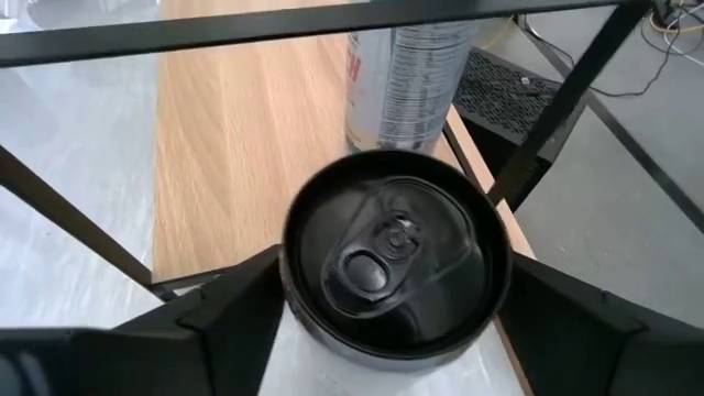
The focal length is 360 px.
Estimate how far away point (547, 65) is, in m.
1.769
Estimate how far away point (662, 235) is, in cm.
124.3
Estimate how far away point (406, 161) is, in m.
0.100
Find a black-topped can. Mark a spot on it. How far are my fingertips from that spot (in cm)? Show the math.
Where the fingertips would meet: at (390, 260), depth ≈ 10.9 cm
Black-topped can: at (396, 255), depth ≈ 8.8 cm
Ahead = object depth − fingertip depth = 8.8 − 10.9 = -2.1 cm
Right of the fingertips ≈ 0.0 cm
Down from the fingertips ≈ -0.5 cm
Total distance = √(ahead² + right² + down²) = √((-2.1)² + 0.0² + (-0.5)²) = 2.2 cm
